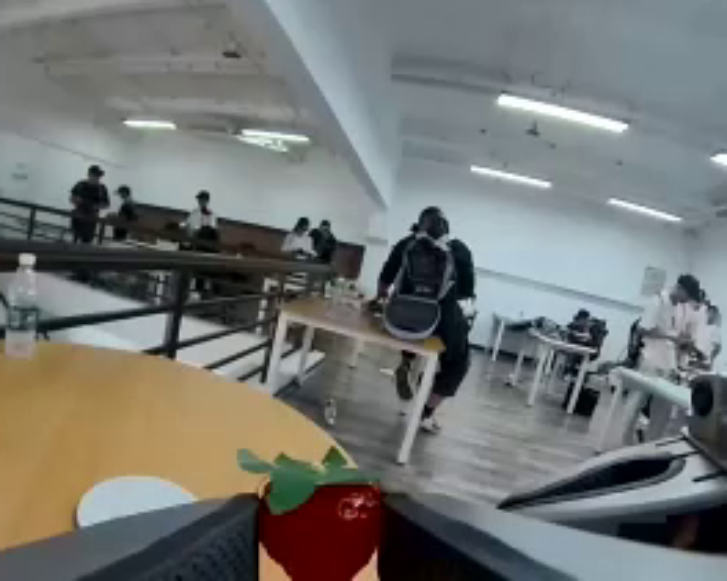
* **the red toy strawberry at pixel column 323, row 532 depth:** 0.10 m
* **the spot at column 108, row 254 distance from lens:** 1.15 m
* **the spot at column 130, row 37 z distance from camera:** 4.45 m
* **the spot at column 243, row 103 distance to camera:** 5.39 m
* **viewer distance to the spot at column 279, row 207:** 5.69 m
* **the spot at column 554, row 441 camera distance:** 3.43 m
* **the spot at column 163, row 15 distance from viewpoint:** 3.91 m
